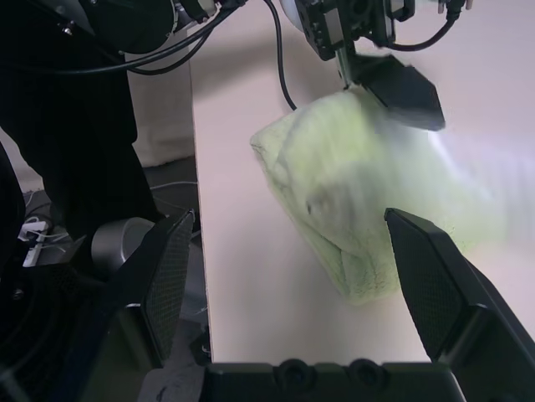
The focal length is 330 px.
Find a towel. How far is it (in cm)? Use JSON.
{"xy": [359, 192], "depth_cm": 23.8}
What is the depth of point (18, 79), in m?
0.49
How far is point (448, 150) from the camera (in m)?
0.26
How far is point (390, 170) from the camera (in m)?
0.25
